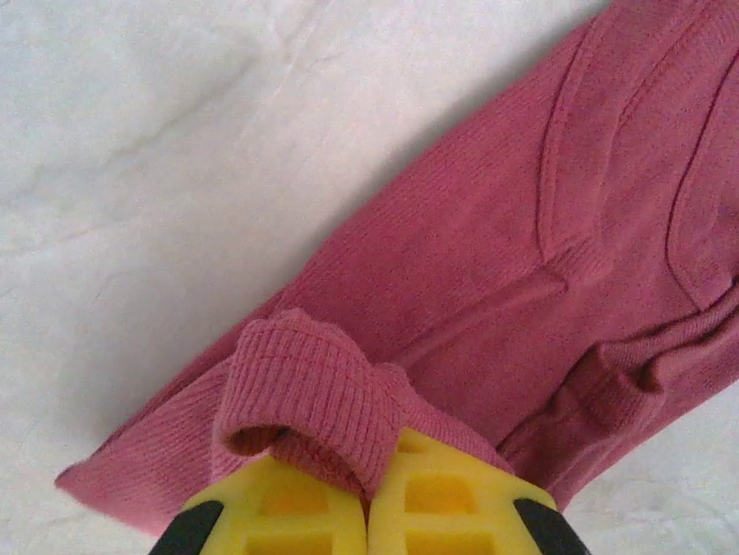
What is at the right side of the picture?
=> It is a folded pinkish-red garment with stitched seams.
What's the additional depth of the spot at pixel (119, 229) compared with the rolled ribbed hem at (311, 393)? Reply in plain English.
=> Looks like 6 cm.
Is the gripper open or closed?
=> Closed, fingers together.
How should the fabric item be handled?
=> Pinch it gently, without stretching it.
